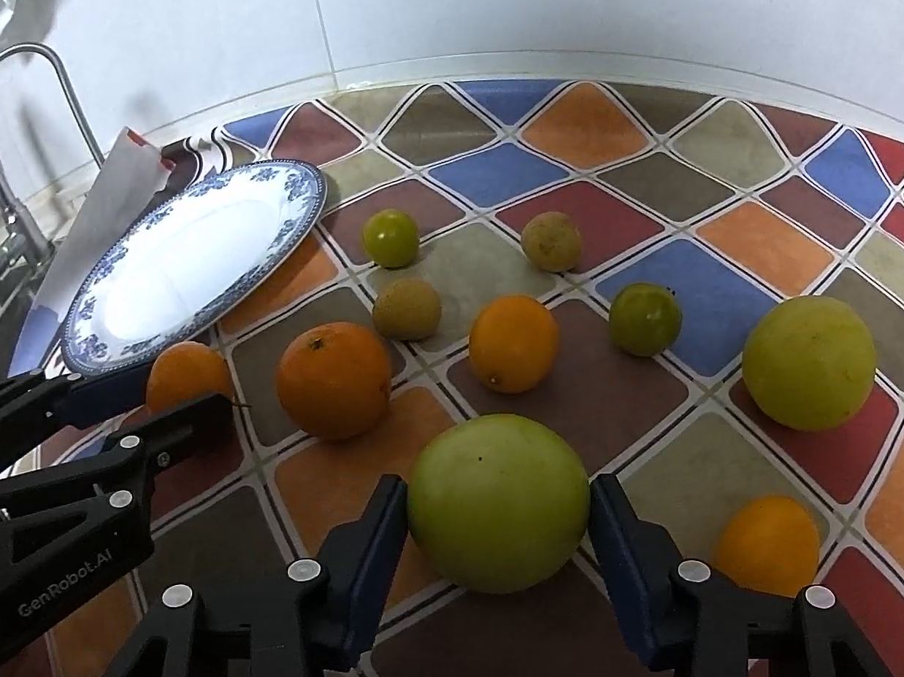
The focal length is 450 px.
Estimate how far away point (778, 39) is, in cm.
22.4
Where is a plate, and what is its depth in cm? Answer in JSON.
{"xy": [205, 248], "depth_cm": 24.7}
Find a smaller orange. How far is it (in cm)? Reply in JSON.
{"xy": [513, 337], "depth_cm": 14.8}
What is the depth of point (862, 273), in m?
0.194
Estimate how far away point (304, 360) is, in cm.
13.7
